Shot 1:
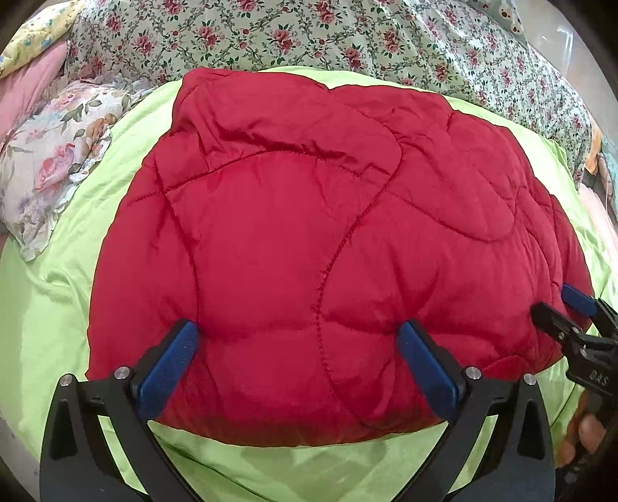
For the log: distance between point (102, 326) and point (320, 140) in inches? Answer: 7.1
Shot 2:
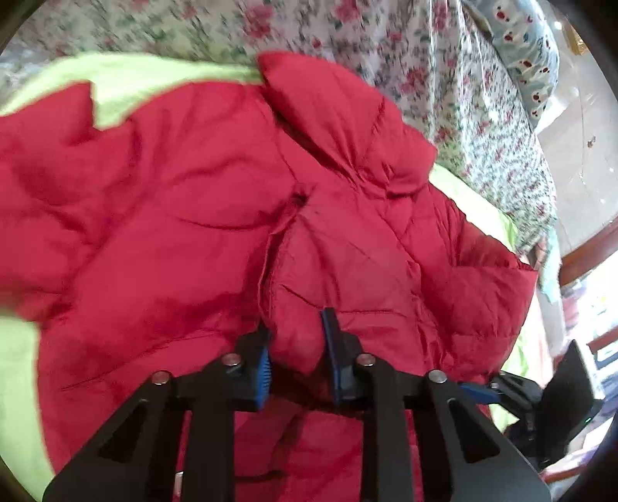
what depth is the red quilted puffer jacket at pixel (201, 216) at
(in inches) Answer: 5.5
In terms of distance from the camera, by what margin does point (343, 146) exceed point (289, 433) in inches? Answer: 3.4
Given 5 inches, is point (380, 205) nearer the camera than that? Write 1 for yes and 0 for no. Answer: 0
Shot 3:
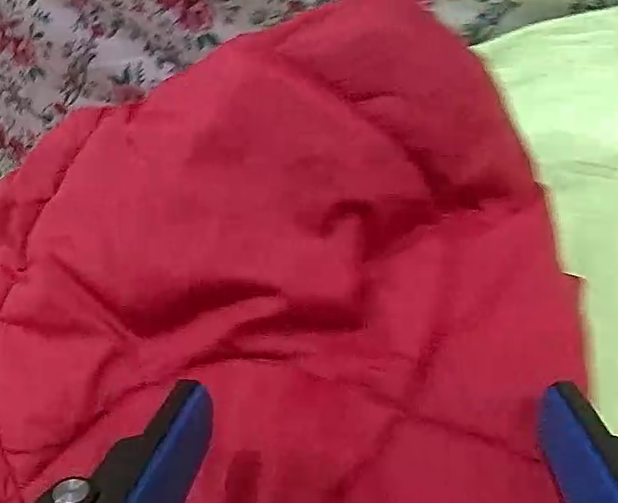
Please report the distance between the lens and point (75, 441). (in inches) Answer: 5.8
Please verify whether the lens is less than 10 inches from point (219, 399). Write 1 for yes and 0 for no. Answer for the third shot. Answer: 1
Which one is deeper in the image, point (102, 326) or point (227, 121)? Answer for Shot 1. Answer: point (227, 121)
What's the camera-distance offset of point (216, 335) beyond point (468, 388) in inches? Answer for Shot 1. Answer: 1.9
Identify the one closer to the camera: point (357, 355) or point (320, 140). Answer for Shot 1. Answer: point (357, 355)
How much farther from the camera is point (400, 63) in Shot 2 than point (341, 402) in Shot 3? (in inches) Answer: 3.1
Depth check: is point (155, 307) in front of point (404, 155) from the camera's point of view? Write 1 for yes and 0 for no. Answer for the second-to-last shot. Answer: 1
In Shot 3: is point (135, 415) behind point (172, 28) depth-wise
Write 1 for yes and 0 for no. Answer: 0
